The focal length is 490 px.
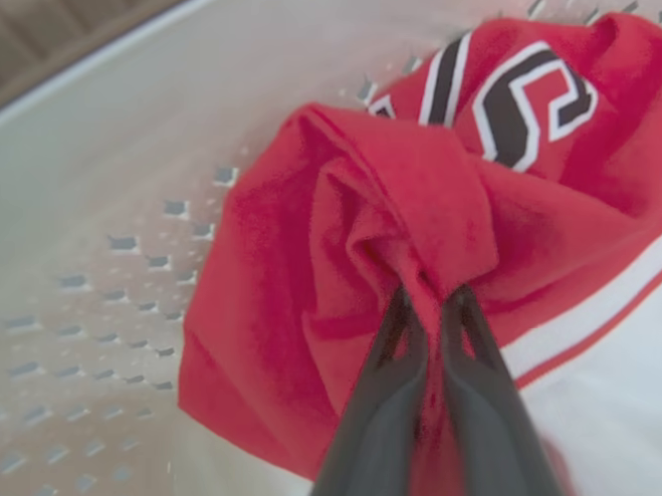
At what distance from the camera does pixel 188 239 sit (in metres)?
0.146

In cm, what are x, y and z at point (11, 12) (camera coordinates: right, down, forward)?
(-4.7, -3.5, 8.1)

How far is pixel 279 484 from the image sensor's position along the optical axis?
192 mm

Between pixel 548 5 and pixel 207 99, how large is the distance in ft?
0.303

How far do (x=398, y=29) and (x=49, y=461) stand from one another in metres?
0.169

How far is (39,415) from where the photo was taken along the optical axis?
170 mm

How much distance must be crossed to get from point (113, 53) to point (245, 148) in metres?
0.041

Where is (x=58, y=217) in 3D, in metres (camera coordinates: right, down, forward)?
(-0.057, -0.007, 0.118)

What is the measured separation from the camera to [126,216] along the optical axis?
0.129 meters

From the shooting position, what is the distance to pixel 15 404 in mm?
160

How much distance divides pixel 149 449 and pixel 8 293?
9.3 centimetres

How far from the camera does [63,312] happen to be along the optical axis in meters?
0.144

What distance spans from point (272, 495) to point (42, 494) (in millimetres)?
71

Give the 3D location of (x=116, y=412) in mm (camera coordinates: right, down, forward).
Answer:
(-73, 57, 190)

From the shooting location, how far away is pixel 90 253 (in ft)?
0.434

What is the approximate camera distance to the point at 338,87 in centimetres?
12.4

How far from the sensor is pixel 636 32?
117 mm
